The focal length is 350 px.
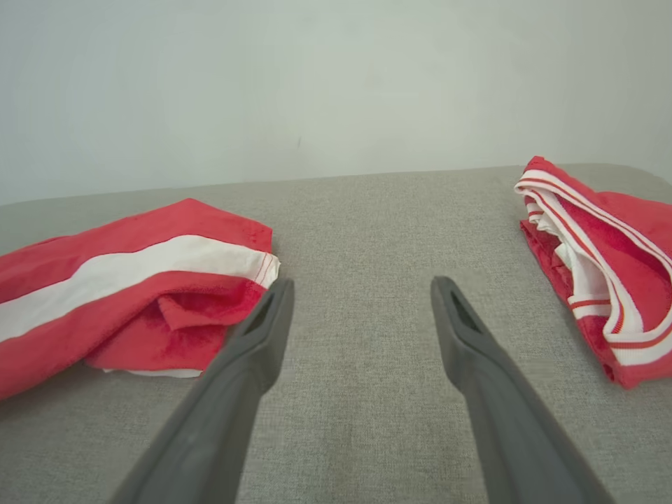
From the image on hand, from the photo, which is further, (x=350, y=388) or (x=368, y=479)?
(x=350, y=388)

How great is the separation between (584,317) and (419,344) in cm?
10.1

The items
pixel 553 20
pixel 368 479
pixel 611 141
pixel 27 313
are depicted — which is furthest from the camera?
pixel 611 141

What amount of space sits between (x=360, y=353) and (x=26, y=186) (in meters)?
0.875

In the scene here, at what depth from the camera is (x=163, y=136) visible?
0.674m

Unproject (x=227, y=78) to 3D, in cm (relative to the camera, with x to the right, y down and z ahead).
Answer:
(-17.7, -28.6, 60.6)

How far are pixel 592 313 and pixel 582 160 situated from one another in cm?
52.8

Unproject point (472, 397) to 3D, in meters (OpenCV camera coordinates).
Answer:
(0.031, 0.033, 0.072)

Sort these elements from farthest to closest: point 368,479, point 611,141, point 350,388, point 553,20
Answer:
1. point 611,141
2. point 553,20
3. point 350,388
4. point 368,479

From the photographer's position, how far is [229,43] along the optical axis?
57.8 cm

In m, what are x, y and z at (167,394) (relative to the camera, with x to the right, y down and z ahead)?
(-0.105, 0.089, 0.218)

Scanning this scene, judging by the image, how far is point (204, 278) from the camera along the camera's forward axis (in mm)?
224

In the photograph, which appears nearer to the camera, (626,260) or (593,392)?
(593,392)

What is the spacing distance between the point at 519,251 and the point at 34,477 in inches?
14.07

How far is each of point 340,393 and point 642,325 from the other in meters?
0.173

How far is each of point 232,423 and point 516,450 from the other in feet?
0.175

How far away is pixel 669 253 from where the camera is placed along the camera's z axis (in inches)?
8.00

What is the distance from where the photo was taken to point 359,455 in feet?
0.561

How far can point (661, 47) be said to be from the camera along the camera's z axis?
1.561 feet

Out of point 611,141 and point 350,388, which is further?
point 611,141

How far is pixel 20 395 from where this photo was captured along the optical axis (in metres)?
0.237

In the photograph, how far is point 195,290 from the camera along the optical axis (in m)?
0.218

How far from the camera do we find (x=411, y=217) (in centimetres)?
33.9
